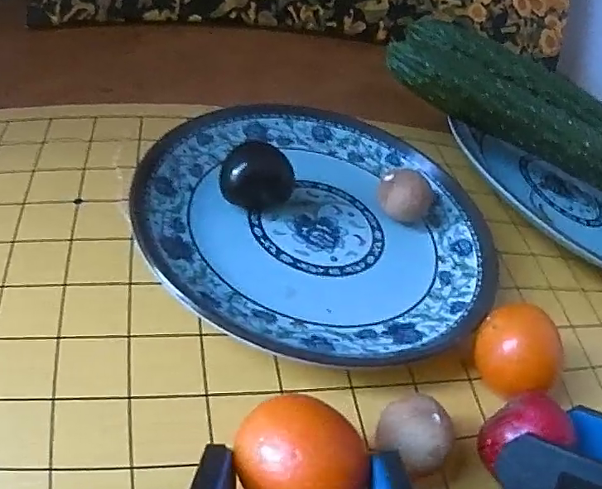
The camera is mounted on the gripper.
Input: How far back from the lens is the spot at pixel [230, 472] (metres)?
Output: That's 0.101 m.
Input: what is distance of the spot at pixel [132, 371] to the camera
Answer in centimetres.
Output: The spot at pixel [132, 371] sits about 14.5 cm away.
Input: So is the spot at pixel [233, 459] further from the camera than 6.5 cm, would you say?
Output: Yes.
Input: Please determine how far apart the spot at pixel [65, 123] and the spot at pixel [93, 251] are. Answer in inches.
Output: Roughly 3.7 in in a straight line.
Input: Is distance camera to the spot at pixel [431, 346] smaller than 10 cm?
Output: No.
